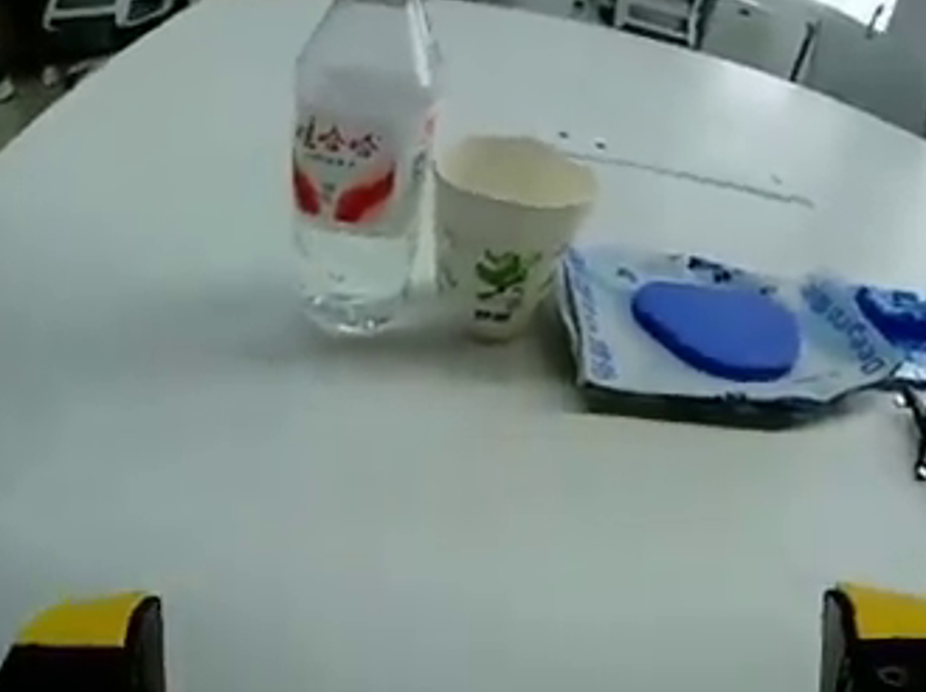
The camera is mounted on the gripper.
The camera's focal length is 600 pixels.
Under the rule 'ignore the thin white strip at (688, 173) unless it is the nearer of it and the paper cup at (508, 234) to the lens', is the thin white strip at (688, 173) ignored?
Answer: yes
For someone standing behind the camera and looking the same way, is the thin white strip at (688, 173) to their right or left?
Answer: right
Suppose we store range-from-camera for the thin white strip at (688, 173) and the paper cup at (508, 234). Which gets the maximum of the two ranges, the thin white strip at (688, 173) or the paper cup at (508, 234)?
Answer: the thin white strip
